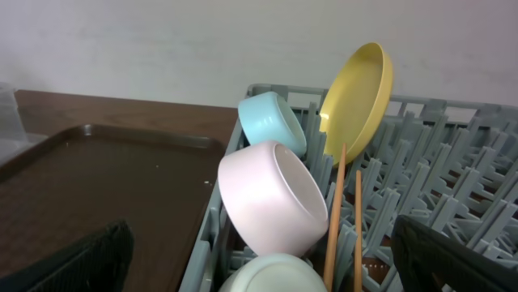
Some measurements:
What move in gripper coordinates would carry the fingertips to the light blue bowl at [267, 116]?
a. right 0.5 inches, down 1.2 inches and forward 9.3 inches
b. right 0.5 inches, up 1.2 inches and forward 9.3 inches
a
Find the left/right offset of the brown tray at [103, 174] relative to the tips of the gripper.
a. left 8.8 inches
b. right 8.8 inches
a
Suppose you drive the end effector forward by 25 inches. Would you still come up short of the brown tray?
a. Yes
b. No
b
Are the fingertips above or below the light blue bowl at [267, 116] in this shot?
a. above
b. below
b
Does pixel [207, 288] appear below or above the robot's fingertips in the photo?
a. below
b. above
a
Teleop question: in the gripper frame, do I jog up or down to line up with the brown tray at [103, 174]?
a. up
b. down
b
